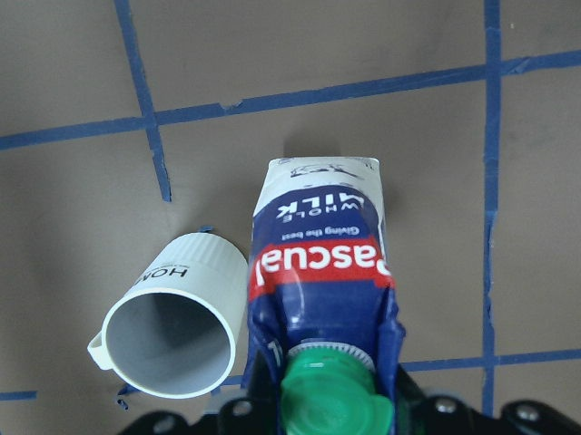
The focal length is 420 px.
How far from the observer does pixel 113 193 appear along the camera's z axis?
332mm

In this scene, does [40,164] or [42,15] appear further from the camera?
[40,164]

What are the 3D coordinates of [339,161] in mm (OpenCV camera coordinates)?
(26, -31, 232)

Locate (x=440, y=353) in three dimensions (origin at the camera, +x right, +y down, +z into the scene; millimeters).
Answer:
(127, 117, 362)

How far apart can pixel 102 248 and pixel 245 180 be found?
0.136 m

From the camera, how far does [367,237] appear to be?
0.154m

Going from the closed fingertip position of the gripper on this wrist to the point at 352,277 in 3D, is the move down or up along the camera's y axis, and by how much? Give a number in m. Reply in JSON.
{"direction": "up", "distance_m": 0.037}

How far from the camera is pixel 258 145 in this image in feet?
1.023

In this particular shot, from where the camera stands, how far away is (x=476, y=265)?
33.3cm

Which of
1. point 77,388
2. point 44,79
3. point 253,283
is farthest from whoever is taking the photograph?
point 77,388

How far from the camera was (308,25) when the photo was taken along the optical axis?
11.13 inches

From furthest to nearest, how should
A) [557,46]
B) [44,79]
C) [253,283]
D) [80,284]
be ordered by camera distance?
[80,284]
[44,79]
[557,46]
[253,283]

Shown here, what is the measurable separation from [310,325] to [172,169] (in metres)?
0.217

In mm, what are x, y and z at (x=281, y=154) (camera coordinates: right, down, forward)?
(-8, -47, 313)

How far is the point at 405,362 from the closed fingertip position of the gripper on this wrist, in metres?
0.235

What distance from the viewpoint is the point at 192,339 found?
1.078 ft

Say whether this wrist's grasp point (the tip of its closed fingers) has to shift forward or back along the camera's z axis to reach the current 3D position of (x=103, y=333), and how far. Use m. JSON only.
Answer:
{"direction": "forward", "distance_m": 0.104}

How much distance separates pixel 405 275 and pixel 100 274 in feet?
0.832

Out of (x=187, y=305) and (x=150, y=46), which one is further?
(x=187, y=305)

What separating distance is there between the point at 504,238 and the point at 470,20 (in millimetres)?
160

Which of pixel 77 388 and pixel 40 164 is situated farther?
pixel 77 388

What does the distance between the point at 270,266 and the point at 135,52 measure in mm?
221

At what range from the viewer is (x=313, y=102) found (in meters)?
0.299

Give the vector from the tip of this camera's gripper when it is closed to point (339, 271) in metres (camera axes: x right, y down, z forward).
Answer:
(0.005, -0.039, -0.015)

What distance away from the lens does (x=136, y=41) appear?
29.3 cm

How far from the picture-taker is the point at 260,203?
20.7 cm

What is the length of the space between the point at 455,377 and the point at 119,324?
0.920 feet
